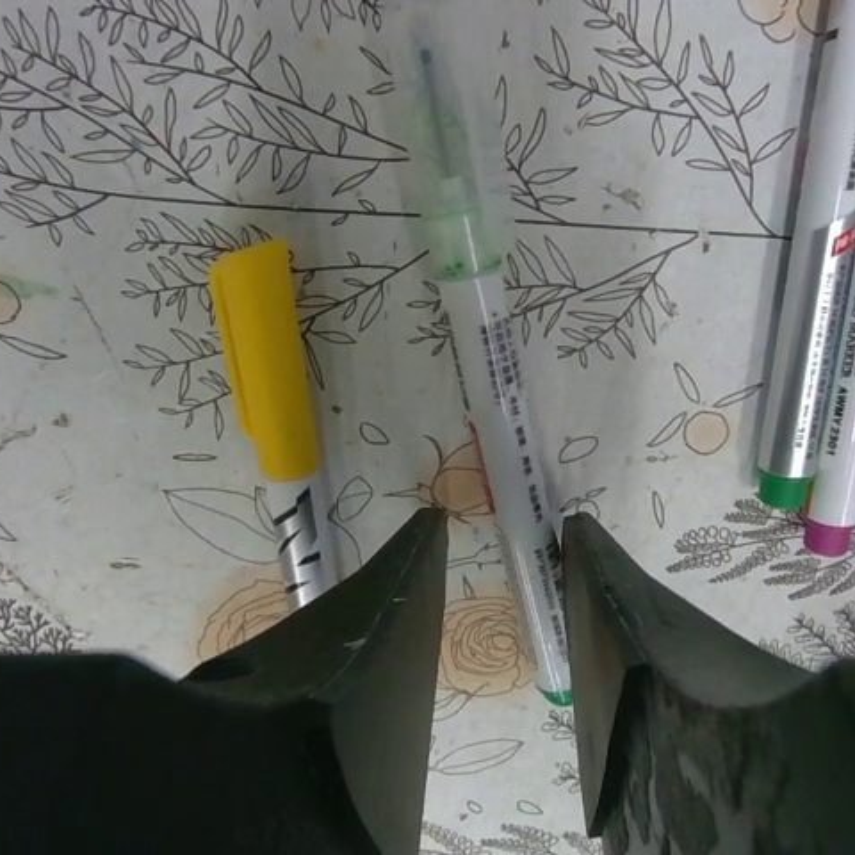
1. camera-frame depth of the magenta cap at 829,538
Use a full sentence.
Along the camera's viewing axis, the magenta cap at 829,538 is 15.2 cm out.
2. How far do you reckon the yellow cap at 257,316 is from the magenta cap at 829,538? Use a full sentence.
The 3D distance between the yellow cap at 257,316 and the magenta cap at 829,538 comes to 11.5 cm.
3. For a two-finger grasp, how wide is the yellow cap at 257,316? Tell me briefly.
The yellow cap at 257,316 is roughly 1.3 cm across.
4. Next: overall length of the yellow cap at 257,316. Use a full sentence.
Based on the photo, the length of the yellow cap at 257,316 is estimated at 4.0 cm.
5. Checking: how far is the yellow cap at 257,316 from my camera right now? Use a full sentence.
Looking through the camera, the yellow cap at 257,316 is about 12.8 cm away.
